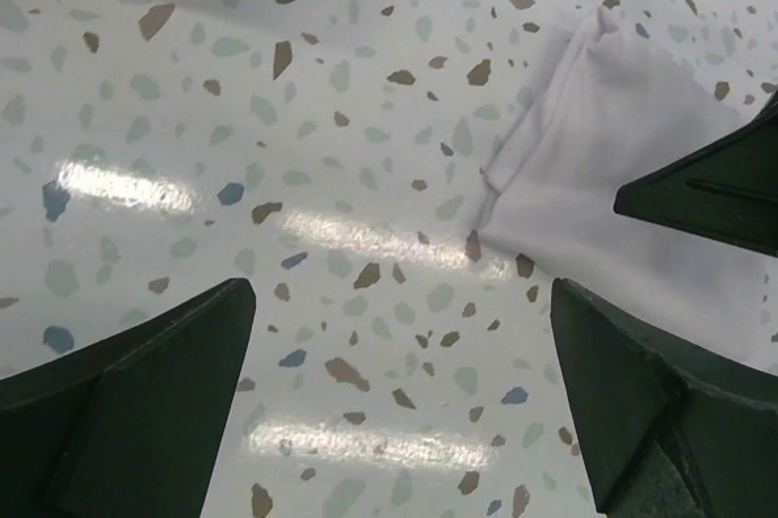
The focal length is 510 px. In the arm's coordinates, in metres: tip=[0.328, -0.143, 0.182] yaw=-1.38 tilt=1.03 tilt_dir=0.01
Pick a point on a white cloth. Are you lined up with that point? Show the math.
White cloth: at (622, 112)
Spot straight below the gripper: (326, 291)
Error right in the image: about 0.223 m
Error up in the image: about 0.139 m
Image right, in the arm's axes = (cos(yaw), sin(yaw)) = (cos(-1.38), sin(-1.38)) = (0.190, -0.982)
Image up, in the arm's axes = (-sin(yaw), cos(yaw)) = (0.982, 0.190)
Move = error right * image right + error up * image up = 0.223 * (0.190, -0.982) + 0.139 * (0.982, 0.190) = (0.179, -0.193) m
New position = tip + move = (0.328, -0.143) + (0.179, -0.193) = (0.507, -0.336) m
Distance to move = sqrt(0.179^2 + (-0.193)^2) = 0.263 m
Lined up (within 0.02 m)? 0.263 >= 0.02, so no
